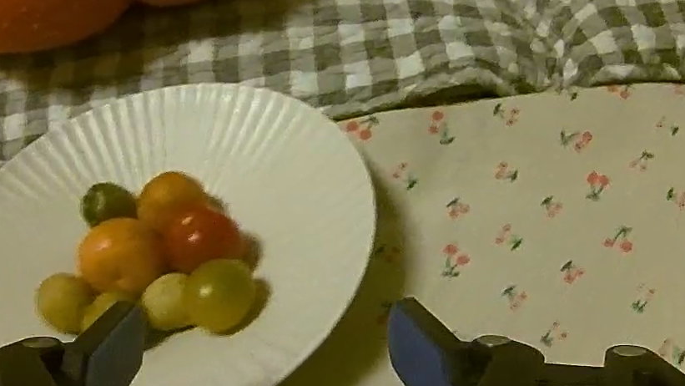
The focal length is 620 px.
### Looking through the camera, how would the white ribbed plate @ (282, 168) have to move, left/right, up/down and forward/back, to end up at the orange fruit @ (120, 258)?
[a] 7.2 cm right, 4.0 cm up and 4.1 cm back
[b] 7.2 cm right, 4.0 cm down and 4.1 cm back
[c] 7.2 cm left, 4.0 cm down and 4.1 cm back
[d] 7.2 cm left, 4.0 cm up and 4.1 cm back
[c] 7.2 cm left, 4.0 cm down and 4.1 cm back

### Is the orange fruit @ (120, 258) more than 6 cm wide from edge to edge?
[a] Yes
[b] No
[b] No

